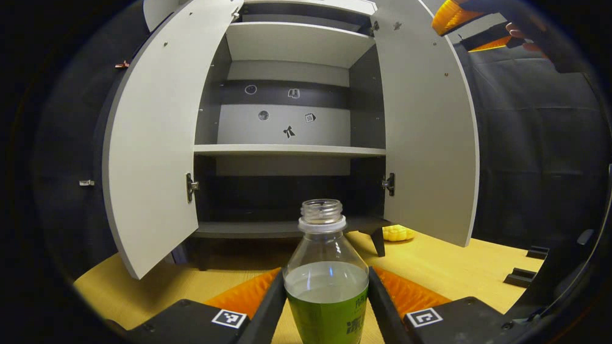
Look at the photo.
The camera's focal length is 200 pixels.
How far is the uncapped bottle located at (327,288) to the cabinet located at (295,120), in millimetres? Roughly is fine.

Estimated: 685 millimetres.

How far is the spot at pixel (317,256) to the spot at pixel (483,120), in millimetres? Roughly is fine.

Estimated: 1416 millimetres.

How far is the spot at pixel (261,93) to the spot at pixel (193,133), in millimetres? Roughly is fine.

Estimated: 401 millimetres.

